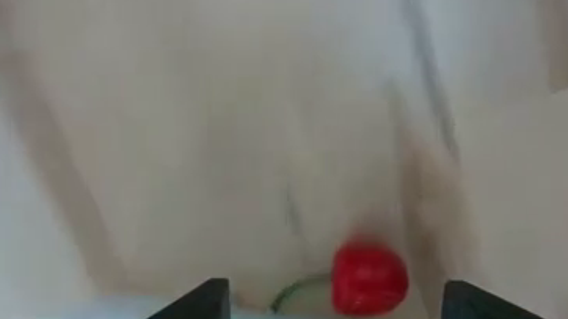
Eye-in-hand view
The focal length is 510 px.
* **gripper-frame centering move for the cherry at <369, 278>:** 22 mm right / 43 mm down
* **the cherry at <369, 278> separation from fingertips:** 104 mm
